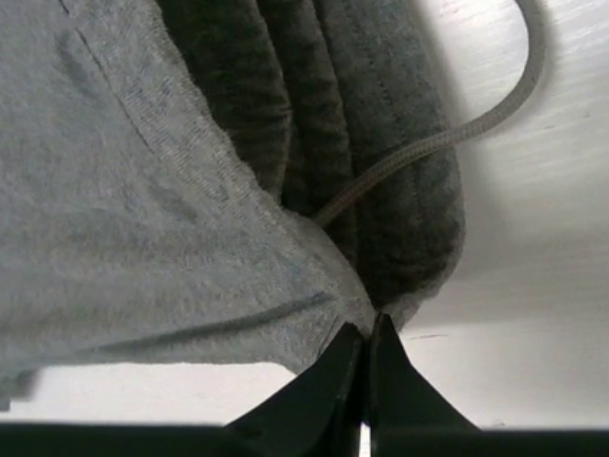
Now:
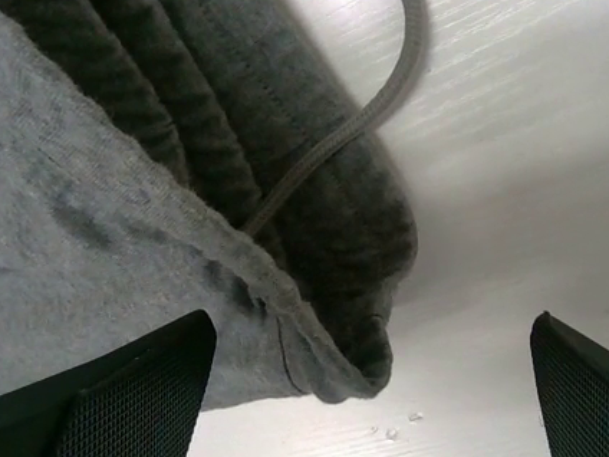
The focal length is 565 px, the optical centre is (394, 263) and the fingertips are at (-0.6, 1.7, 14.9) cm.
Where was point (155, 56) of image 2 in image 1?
[296, 40]
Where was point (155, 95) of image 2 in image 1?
[282, 79]
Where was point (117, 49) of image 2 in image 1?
[262, 32]
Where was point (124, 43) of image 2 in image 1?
[270, 28]
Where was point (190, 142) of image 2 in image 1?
[304, 121]
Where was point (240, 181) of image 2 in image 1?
[338, 166]
